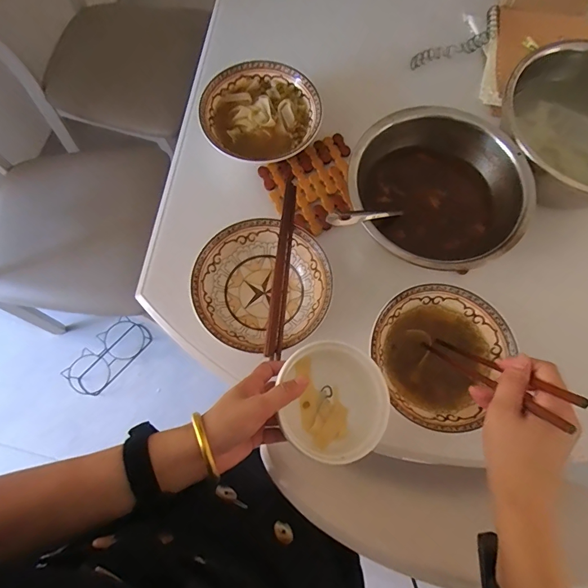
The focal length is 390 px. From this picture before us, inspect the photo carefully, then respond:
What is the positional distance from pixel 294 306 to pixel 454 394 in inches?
9.18

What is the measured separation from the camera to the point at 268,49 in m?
0.797

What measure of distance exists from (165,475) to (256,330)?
22.7 centimetres

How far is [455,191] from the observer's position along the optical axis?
561mm

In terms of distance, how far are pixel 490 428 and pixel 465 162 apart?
1.302ft

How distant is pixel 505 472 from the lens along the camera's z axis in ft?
0.994

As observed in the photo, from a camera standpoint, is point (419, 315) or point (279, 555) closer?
point (279, 555)

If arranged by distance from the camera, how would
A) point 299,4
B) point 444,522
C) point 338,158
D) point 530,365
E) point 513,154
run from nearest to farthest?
point 530,365, point 444,522, point 513,154, point 338,158, point 299,4

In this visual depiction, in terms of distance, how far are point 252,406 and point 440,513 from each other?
28.4 centimetres

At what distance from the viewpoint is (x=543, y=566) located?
0.271m

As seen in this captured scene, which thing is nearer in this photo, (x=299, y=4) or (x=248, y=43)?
(x=248, y=43)

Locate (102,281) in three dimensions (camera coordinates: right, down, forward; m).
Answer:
(-0.465, -0.031, 0.956)

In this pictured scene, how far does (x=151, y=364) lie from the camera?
1.286 meters

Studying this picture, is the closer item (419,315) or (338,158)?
(419,315)

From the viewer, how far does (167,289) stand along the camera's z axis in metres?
0.598

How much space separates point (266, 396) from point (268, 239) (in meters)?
0.252

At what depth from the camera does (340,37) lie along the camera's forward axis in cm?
84.9

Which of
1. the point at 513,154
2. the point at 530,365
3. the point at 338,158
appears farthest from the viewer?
the point at 338,158

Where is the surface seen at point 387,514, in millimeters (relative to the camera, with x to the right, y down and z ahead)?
(112, 266, 474)

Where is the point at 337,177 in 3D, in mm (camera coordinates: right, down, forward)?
(67, -181, 608)

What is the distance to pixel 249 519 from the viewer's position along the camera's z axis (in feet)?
1.198

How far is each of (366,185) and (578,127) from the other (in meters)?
0.373

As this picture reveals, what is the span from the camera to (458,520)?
17.89 inches
